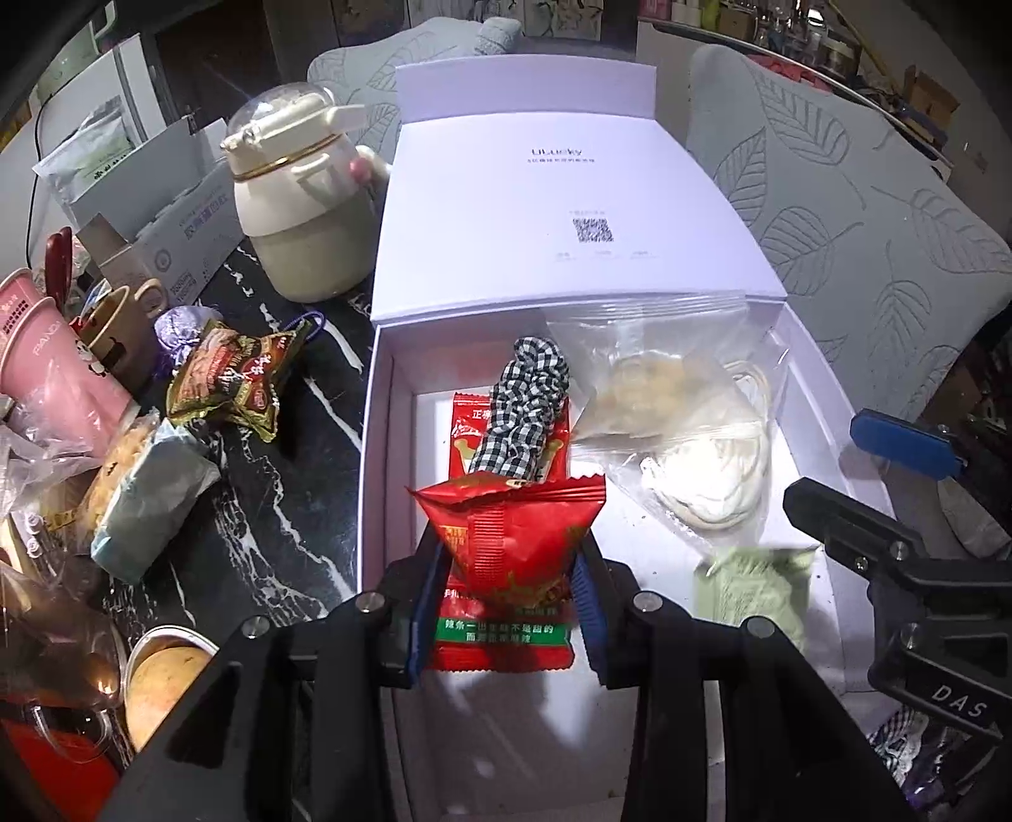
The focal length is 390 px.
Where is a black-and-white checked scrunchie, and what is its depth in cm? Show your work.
Position in the image: (525, 405)
Endpoints: (490, 399), (559, 418)
Size in the image = sqrt((559 - 490)**2 + (418 - 399)**2) = 72 px
Actual size ~ 3.1 cm
Depth = focal length * actual size / size in the image = 390 * 3.1 / 72 = 16.8 cm
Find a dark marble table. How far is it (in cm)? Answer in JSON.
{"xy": [298, 454], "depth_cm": 19.9}
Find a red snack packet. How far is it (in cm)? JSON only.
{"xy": [506, 530], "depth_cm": 9.7}
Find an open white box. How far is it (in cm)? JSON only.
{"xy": [381, 481], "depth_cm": 14.3}
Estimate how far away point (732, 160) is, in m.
0.287
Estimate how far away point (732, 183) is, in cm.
30.2
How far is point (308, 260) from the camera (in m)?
0.219
